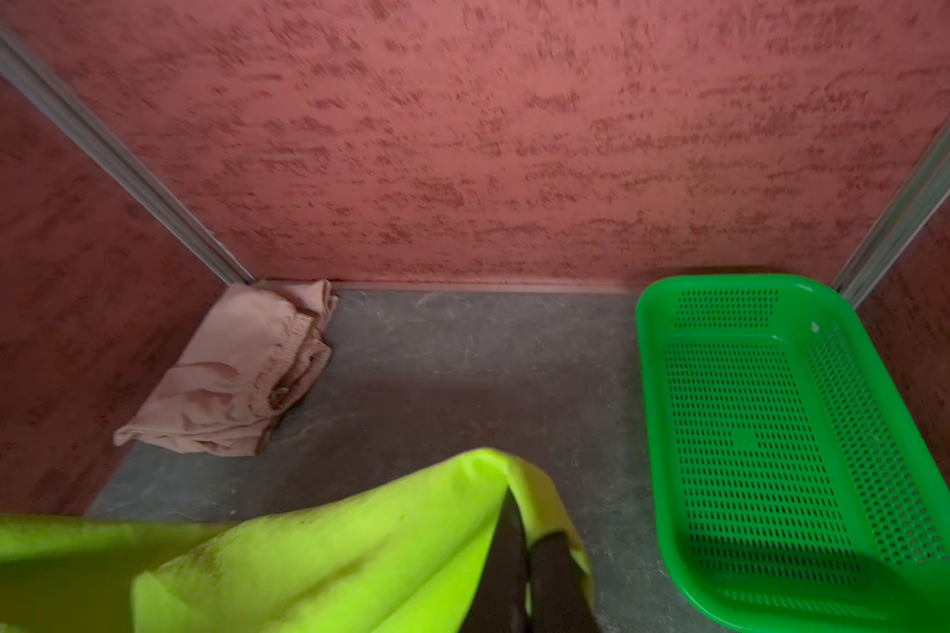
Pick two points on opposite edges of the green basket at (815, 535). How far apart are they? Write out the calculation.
Physical size ≈ 26.9 cm
Edges: (652, 471), (925, 446)
Apparent size = √((925 - 652)² + (471 - 446)²) = 274 px
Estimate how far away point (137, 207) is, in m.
0.672
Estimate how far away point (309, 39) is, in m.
0.450
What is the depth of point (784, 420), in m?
0.492
